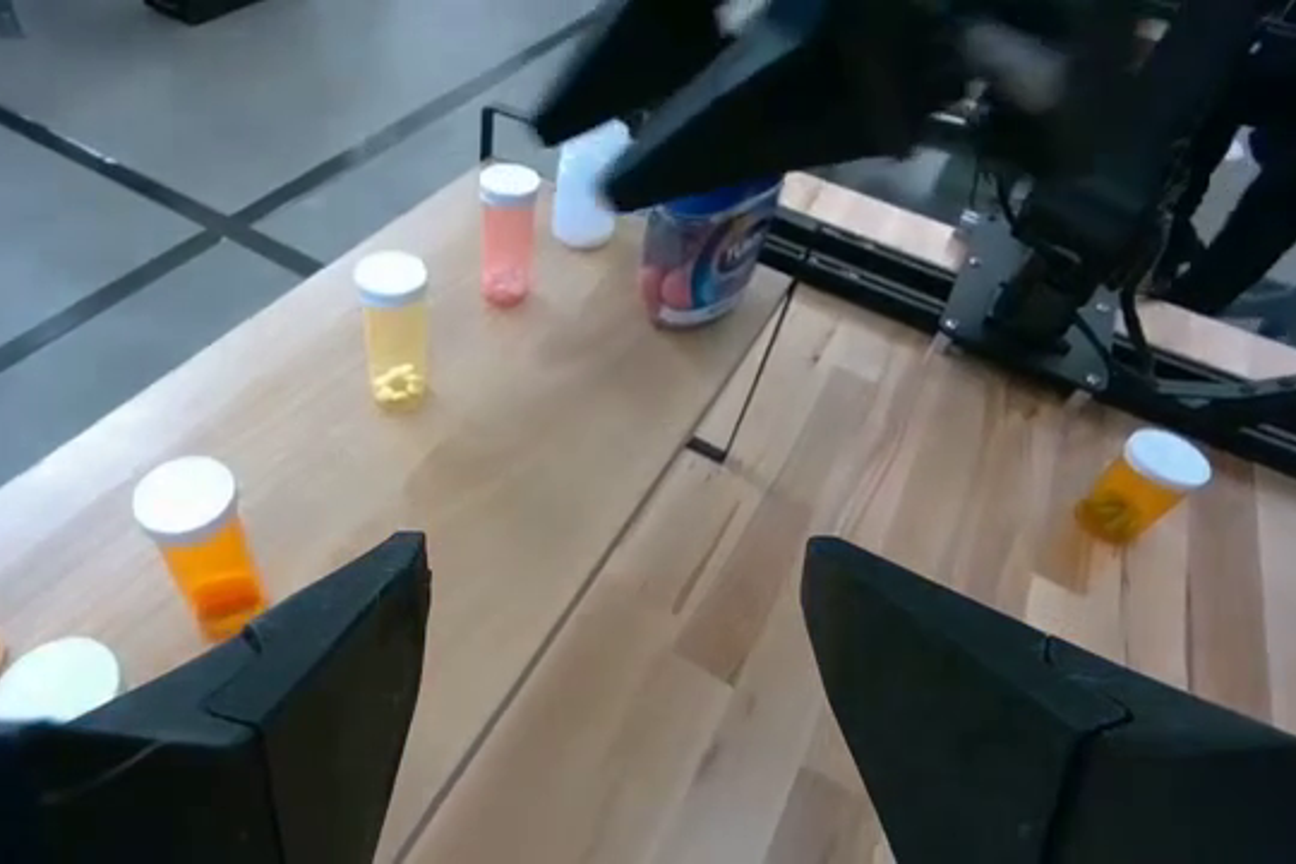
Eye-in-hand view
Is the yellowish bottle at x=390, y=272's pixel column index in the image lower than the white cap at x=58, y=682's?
No.
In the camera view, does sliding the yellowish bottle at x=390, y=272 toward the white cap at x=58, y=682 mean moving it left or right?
Left.
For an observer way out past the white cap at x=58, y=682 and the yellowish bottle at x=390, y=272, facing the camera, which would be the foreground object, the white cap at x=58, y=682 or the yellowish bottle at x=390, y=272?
The yellowish bottle.
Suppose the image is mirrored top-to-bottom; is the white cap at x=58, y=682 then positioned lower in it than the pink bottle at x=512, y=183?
No.
